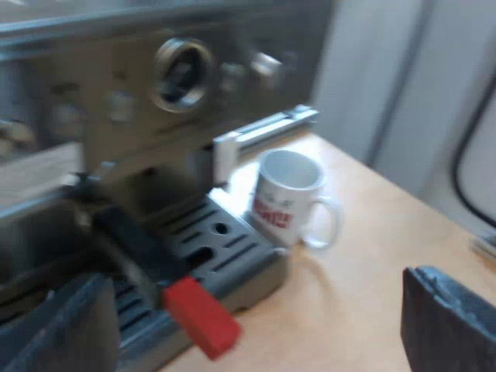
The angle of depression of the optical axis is 37°.
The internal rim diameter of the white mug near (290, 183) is 8 centimeters.
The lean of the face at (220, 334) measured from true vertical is 86°.
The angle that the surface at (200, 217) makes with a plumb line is 90°.
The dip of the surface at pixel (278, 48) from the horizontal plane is 87°.
